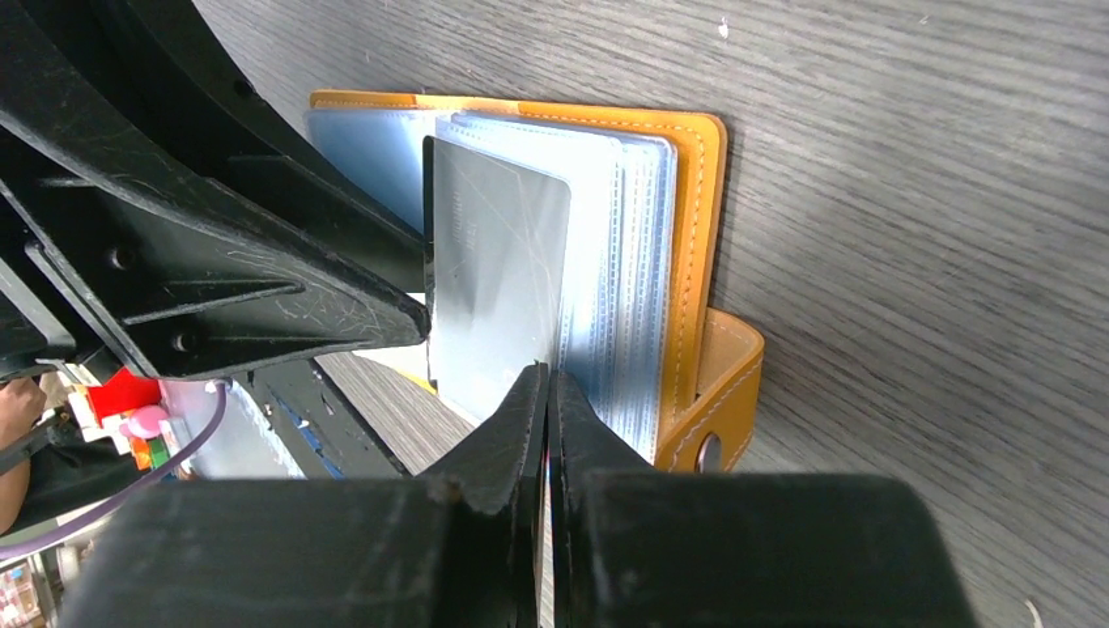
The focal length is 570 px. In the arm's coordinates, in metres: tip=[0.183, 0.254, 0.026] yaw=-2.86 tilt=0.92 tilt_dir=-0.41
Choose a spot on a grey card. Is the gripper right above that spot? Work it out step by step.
Grey card: pixel (497, 275)
Where the gripper would land: (586, 362)
Offset right in the image ≈ -0.020 m
Offset up in the image ≈ 0.024 m
Image right, in the arm's axes = (cos(yaw), sin(yaw)) = (cos(-2.86), sin(-2.86)) = (-0.961, -0.278)
Image up, in the arm's axes = (-sin(yaw), cos(yaw)) = (0.278, -0.961)
Move = offset right × image right + offset up × image up = -0.020 × (-0.961, -0.278) + 0.024 × (0.278, -0.961) = (0.026, -0.018) m
Target = tip + move = (0.183, 0.254) + (0.026, -0.018) = (0.209, 0.236) m
Length of the move = √(0.026² + (-0.018)²) = 0.032 m
Lined up (within 0.02 m)? 0.032 ≥ 0.02, so no
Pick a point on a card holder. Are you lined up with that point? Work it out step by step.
Card holder: pixel (689, 223)
Where the gripper would land: (586, 362)
Offset right in the image ≈ 0.031 m
Offset up in the image ≈ 0.044 m
Image right, in the arm's axes = (cos(yaw), sin(yaw)) = (cos(-2.86), sin(-2.86)) = (-0.961, -0.278)
Image up, in the arm's axes = (-sin(yaw), cos(yaw)) = (0.278, -0.961)
Move = offset right × image right + offset up × image up = 0.031 × (-0.961, -0.278) + 0.044 × (0.278, -0.961) = (-0.018, -0.051) m
Target = tip + move = (0.183, 0.254) + (-0.018, -0.051) = (0.165, 0.203) m
Length of the move = √((-0.018)² + (-0.051)²) = 0.054 m
Lined up (within 0.02 m)? 0.054 ≥ 0.02, so no
